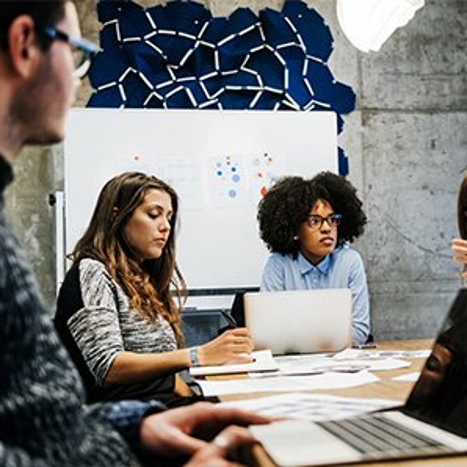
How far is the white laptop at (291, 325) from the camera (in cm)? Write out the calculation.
Edge pixels: (245, 324), (352, 320)
True size ~ 37.5 cm
Size in the image = sqrt((352 - 245)**2 + (324 - 320)**2) = 107 px
Focal length ~ 840 px
Distance = focal length * true size / size in the image = 840 * 37.5 / 107 = 294.4 cm
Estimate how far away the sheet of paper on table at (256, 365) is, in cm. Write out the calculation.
Edge pixels: (189, 369), (276, 361)
True size ~ 25.3 cm
Size in the image = sqrt((276 - 189)**2 + (369 - 361)**2) = 87 px
Distance = focal length * true size / size in the image = 840 * 25.3 / 87 = 244.3 cm
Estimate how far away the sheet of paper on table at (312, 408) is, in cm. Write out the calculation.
Edge pixels: (221, 403), (401, 403)
True size ~ 31.0 cm
Size in the image = 401 - 221 = 180 px
Distance = focal length * true size / size in the image = 840 * 31.0 / 180 = 144.7 cm
